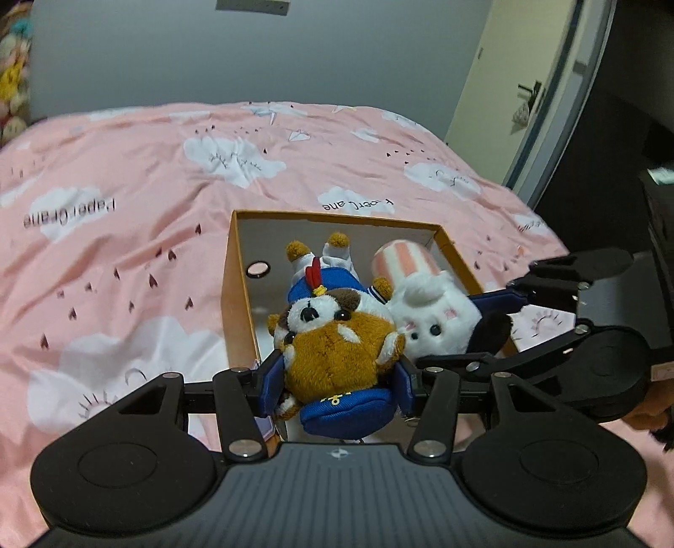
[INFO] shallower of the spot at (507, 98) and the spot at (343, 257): The spot at (343, 257)
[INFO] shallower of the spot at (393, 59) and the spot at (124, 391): The spot at (124, 391)
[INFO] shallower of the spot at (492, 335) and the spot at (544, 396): The spot at (544, 396)
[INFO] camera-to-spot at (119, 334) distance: 0.26 m
